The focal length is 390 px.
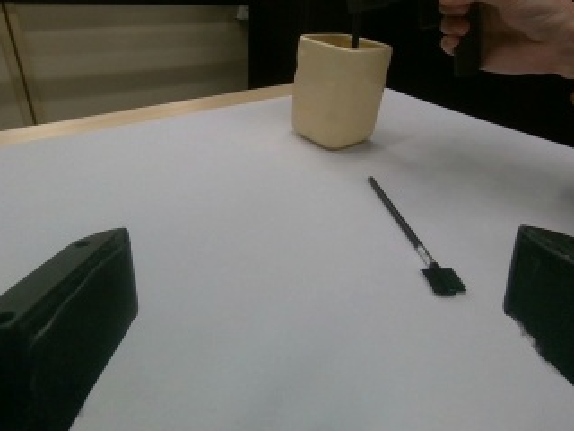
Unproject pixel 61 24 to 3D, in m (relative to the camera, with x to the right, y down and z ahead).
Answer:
(-0.754, -0.640, 1.284)

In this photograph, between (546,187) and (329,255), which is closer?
(329,255)

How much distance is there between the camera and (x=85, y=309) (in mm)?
71

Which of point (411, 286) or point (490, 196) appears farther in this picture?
point (490, 196)

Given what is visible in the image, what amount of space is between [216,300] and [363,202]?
0.177m

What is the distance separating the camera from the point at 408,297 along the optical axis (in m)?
0.260

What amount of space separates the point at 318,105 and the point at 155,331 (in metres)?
0.297

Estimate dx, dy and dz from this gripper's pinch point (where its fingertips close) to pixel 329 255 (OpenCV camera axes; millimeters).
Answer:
(23, 22, 174)

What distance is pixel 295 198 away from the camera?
350mm

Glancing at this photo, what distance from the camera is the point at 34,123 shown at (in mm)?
1357

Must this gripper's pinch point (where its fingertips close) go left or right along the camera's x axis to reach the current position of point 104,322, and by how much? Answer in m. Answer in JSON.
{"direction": "left", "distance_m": 0.045}

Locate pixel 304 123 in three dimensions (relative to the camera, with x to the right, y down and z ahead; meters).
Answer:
(0.019, -0.107, 0.450)

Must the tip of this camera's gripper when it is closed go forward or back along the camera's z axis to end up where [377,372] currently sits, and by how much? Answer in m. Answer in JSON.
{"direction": "forward", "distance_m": 0.096}

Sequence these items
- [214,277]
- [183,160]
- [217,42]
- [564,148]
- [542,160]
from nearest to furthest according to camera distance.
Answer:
[214,277]
[183,160]
[542,160]
[564,148]
[217,42]

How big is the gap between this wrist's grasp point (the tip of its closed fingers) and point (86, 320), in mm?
63

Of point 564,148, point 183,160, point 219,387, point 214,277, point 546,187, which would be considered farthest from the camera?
point 564,148

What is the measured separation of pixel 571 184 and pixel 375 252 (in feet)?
0.966

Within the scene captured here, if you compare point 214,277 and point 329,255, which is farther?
point 329,255

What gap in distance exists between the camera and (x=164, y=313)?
227 mm

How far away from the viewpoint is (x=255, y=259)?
0.906ft

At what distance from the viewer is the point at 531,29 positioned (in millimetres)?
353

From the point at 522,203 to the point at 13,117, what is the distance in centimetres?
150.9

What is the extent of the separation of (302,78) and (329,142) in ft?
0.251

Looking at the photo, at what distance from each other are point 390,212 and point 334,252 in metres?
0.084

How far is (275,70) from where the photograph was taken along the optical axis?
4.807 ft

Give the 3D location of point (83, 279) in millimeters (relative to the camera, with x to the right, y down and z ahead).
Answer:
(-38, 12, 71)

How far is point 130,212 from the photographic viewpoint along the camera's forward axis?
30.6 cm
